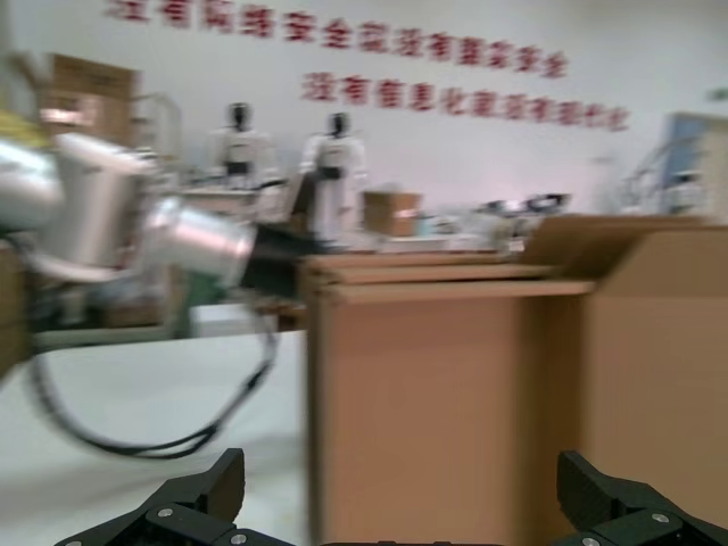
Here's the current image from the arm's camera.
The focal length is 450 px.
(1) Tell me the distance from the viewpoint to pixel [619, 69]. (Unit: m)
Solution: around 4.71 m
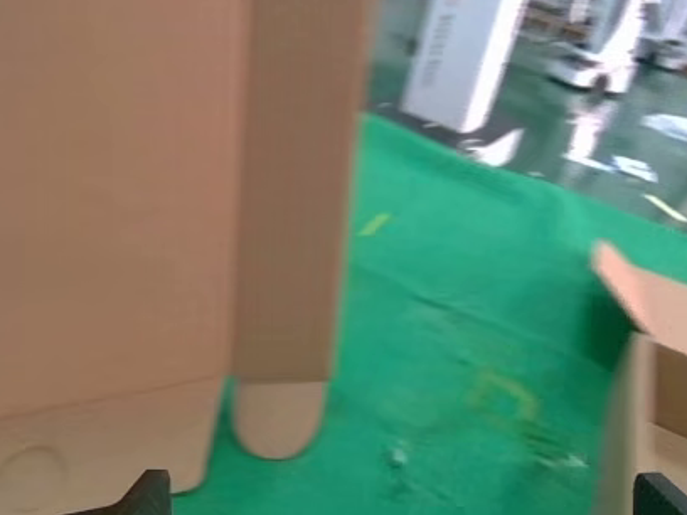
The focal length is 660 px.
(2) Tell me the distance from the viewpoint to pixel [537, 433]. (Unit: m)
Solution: around 0.36 m
